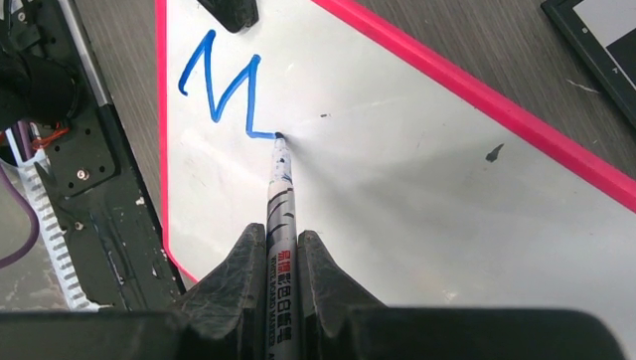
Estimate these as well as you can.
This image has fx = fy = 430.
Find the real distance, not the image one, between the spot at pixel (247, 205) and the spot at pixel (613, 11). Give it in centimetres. Approx. 29 cm.
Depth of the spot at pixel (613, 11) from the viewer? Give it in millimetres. Approx. 310 mm.
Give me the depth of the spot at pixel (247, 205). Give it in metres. Approx. 0.24 m.
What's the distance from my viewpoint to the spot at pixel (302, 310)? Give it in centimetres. Approx. 10 cm.
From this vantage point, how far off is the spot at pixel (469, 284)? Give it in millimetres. Approx. 169 mm.
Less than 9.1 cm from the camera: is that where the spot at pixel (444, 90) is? No.
